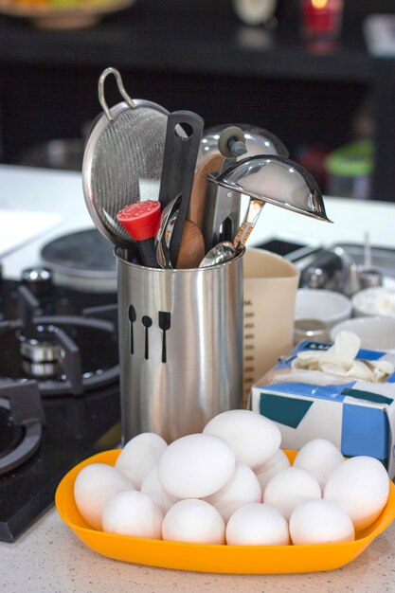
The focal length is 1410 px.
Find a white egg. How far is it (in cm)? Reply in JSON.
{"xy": [195, 466], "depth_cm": 109.5}
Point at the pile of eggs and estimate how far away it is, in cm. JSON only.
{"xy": [233, 489], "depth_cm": 111.1}
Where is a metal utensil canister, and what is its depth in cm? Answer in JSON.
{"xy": [179, 347], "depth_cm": 121.2}
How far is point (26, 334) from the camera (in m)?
1.482
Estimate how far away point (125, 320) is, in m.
1.234
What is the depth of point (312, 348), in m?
1.311
